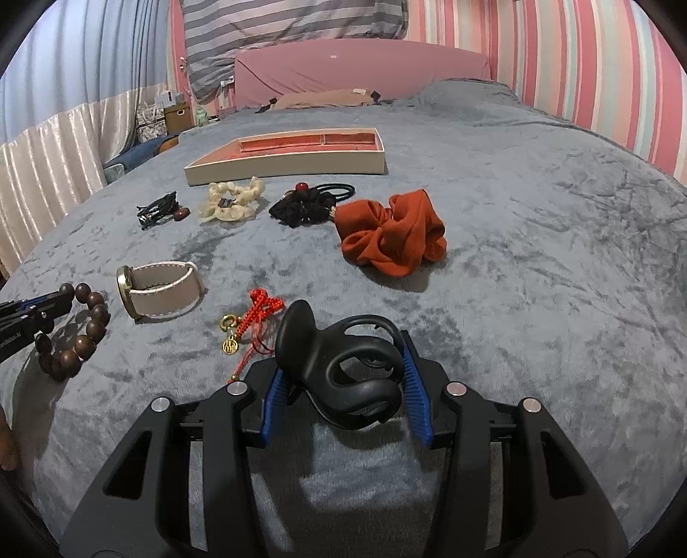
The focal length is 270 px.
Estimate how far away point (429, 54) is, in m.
1.39
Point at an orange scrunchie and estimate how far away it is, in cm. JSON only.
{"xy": [392, 239], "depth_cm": 17.0}
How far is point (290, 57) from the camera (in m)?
1.46
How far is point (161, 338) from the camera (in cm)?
14.5
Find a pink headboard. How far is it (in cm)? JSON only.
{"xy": [397, 68], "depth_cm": 146.9}
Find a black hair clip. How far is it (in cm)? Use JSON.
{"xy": [165, 206], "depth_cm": 29.2}
